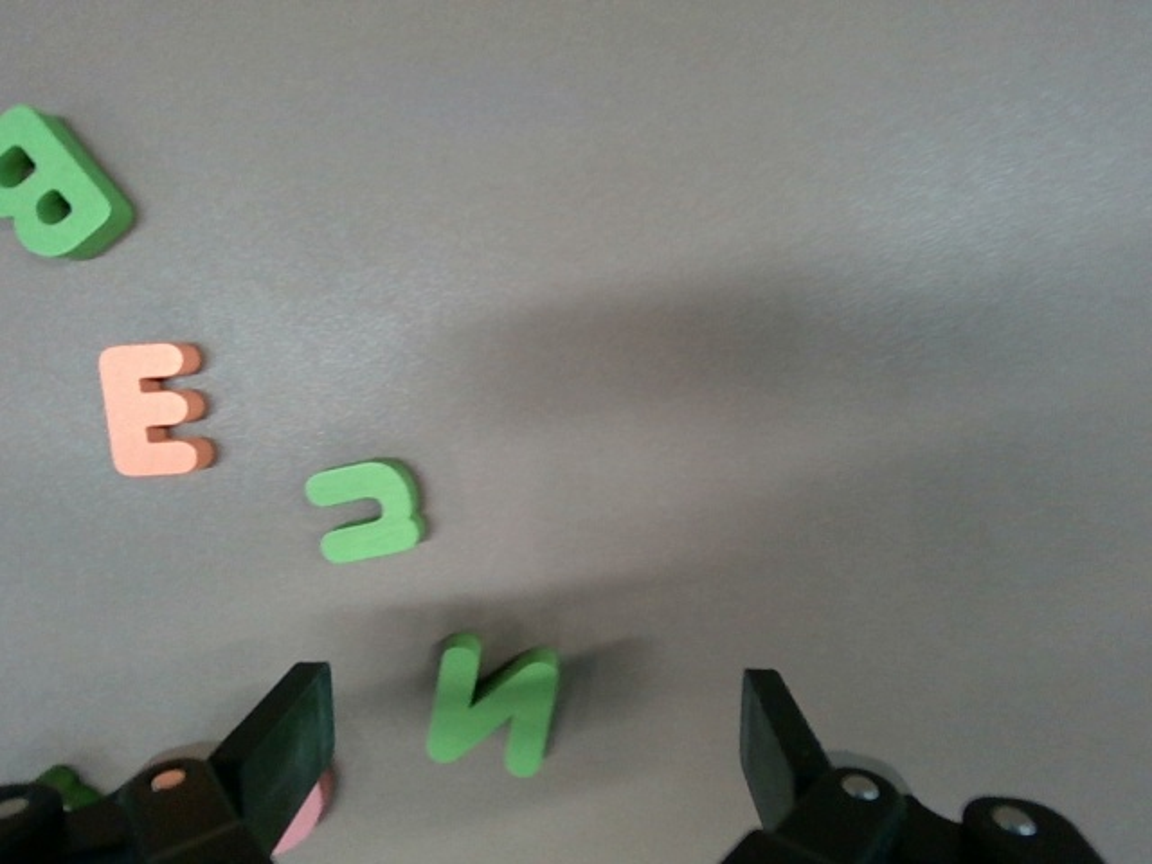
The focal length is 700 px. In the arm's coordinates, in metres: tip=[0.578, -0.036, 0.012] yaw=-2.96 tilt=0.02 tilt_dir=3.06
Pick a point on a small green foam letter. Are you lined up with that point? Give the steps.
Small green foam letter: pixel (517, 697)
Spot straight below the gripper: (539, 683)
Error right in the image ≈ -0.006 m
Error up in the image ≈ -0.004 m
Image right, in the arm's axes = (cos(yaw), sin(yaw)) = (cos(-2.96), sin(-2.96)) = (-0.984, -0.181)
Image up, in the arm's axes = (-sin(yaw), cos(yaw)) = (0.181, -0.984)
Move = error right × image right + error up × image up = -0.006 × (-0.984, -0.181) + (-0.004) × (0.181, -0.984) = (0.005, 0.005) m
New position = tip + move = (0.578, -0.036) + (0.005, 0.005) = (0.583, -0.031) m
Distance to move = √(0.005² + 0.005²) = 0.007 m
Lined up (within 0.02 m)? 0.007 < 0.02, so yes
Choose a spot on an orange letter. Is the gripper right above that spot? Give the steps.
Orange letter: pixel (137, 405)
Spot straight below the gripper: (539, 683)
Error right in the image ≈ -0.094 m
Error up in the image ≈ 0.072 m
Image right, in the arm's axes = (cos(yaw), sin(yaw)) = (cos(-2.96), sin(-2.96)) = (-0.984, -0.181)
Image up, in the arm's axes = (-sin(yaw), cos(yaw)) = (0.181, -0.984)
Move = error right × image right + error up × image up = -0.094 × (-0.984, -0.181) + 0.072 × (0.181, -0.984) = (0.106, -0.054) m
New position = tip + move = (0.578, -0.036) + (0.106, -0.054) = (0.684, -0.090) m
Distance to move = √(0.106² + (-0.054)²) = 0.119 m
Lined up (within 0.02 m)? 0.119 ≥ 0.02, so no
